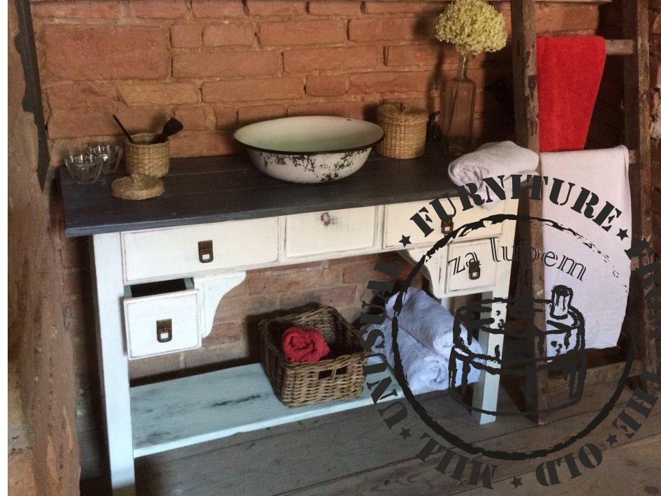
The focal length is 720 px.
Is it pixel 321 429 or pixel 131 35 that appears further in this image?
pixel 321 429

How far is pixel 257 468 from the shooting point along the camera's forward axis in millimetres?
2134

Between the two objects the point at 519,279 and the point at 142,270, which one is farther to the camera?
the point at 519,279

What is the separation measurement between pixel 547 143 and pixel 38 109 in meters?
1.46

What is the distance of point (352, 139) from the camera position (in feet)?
6.94

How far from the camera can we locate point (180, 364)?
241 cm

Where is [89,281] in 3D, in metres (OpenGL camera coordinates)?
(-0.72, -0.10, -2.16)

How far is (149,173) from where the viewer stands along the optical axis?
6.23ft

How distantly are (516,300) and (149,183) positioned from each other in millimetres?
1189

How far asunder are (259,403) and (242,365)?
0.35 meters

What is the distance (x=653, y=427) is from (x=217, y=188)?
62.9 inches

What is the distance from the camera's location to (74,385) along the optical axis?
217 cm

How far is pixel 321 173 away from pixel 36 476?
1.12 m

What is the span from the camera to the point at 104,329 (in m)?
1.79

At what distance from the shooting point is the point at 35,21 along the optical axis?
6.06 ft

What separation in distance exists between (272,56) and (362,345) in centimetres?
90

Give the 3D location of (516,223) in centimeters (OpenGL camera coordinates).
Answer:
(57, 8, -222)

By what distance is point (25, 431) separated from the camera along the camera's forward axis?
88cm

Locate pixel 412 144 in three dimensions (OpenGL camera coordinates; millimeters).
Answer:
(242, 305, -2117)

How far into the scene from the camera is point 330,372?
216 cm
